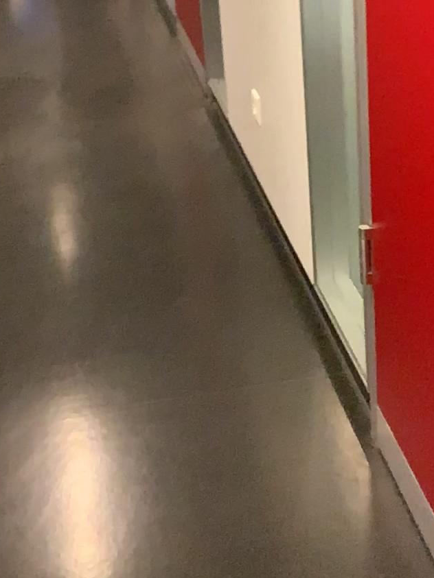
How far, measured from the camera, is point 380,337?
6.93 ft

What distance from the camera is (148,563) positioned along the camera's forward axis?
2.05 meters

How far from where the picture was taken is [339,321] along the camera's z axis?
2572mm

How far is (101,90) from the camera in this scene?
14.9 ft

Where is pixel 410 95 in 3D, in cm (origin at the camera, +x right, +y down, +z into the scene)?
(30, -30, 168)

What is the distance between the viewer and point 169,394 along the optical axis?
2534mm

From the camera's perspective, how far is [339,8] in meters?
2.20

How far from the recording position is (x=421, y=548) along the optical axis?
201 centimetres

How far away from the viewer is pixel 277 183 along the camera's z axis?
2.82 m

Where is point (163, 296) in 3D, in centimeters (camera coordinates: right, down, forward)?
(-14, 2, 294)

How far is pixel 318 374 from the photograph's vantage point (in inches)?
101
